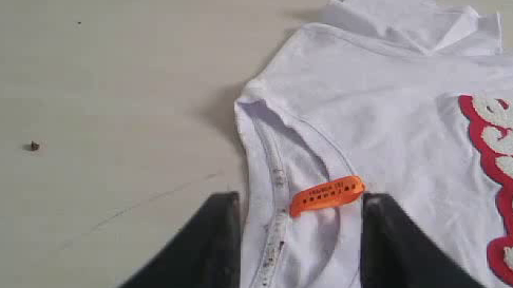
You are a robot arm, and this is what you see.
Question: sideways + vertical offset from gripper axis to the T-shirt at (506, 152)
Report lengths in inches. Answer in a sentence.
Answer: The alignment correction needed for the T-shirt at (506, 152) in the gripper frame is 6.4 inches to the right and 4.7 inches down.

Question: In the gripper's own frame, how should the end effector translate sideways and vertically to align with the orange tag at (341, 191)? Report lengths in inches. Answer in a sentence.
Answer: To line the gripper up with the orange tag at (341, 191) in its own frame, it should move 1.0 inches to the right and 4.2 inches down.

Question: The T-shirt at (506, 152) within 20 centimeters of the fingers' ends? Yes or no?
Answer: No

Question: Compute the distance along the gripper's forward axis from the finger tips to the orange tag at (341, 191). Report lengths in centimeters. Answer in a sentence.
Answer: The axial distance from the jaws to the orange tag at (341, 191) is 19.2 centimeters.

